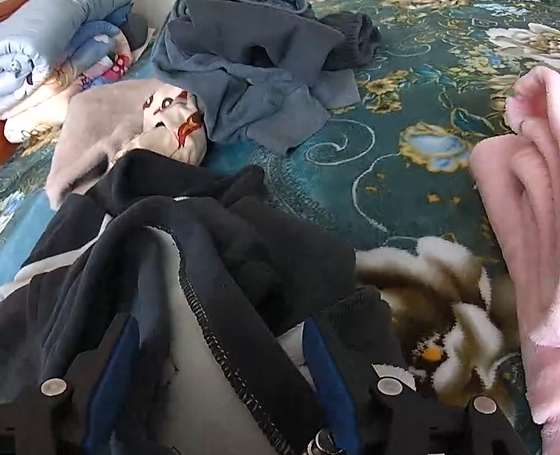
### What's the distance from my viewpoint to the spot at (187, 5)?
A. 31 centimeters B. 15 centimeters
A. 31 centimeters

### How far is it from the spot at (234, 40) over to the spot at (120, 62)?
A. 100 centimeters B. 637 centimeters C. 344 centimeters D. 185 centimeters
A. 100 centimeters

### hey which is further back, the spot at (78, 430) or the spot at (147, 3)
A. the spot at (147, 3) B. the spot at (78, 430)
A. the spot at (147, 3)

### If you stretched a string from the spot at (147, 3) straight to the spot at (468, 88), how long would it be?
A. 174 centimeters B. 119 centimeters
A. 174 centimeters

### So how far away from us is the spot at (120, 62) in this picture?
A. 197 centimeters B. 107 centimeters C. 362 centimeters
B. 107 centimeters

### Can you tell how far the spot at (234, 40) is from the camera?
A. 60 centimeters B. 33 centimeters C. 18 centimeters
B. 33 centimeters

